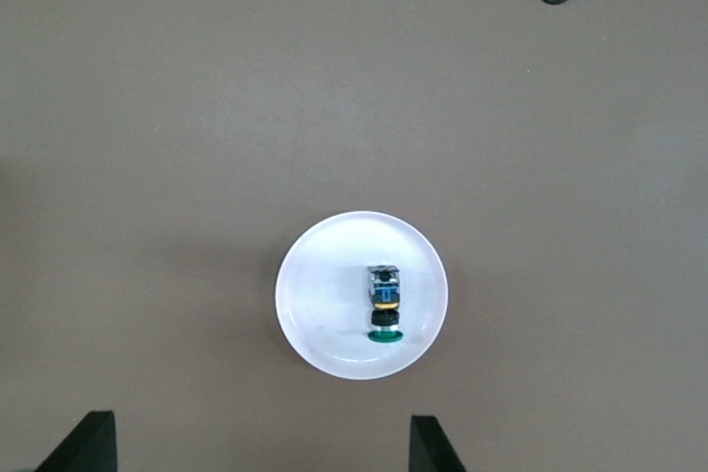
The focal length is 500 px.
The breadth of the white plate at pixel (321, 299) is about 19 centimeters.
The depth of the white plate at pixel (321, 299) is 55 centimeters.
